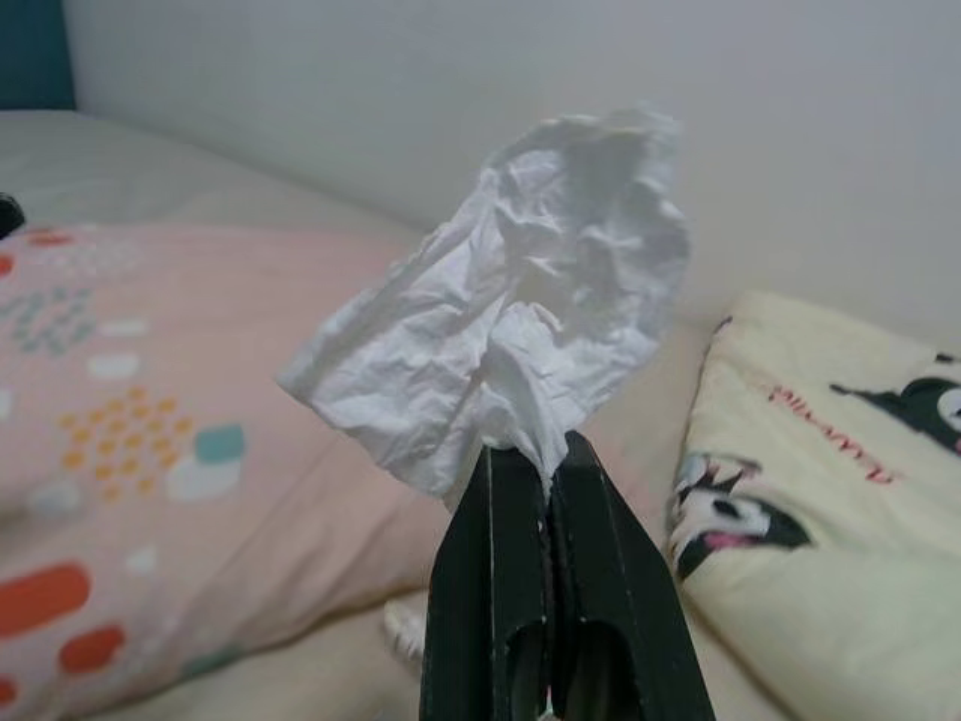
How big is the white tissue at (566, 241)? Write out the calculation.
Actual span ≈ 7.9 cm
Endpoints: (384, 466), (666, 118)
Apparent span = √((666 − 384)² + (466 − 118)²) = 448 px
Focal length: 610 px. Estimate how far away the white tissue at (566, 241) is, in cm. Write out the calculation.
Depth = focal length × actual span ÷ apparent span = 610 × 7.9 ÷ 448 = 10.8 cm
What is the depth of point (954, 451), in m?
0.585
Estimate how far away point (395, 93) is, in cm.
85.5
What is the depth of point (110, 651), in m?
0.268
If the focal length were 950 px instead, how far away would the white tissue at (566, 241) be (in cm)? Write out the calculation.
Depth = focal length × actual span ÷ apparent span = 950 × 7.9 ÷ 448 = 16.8 cm
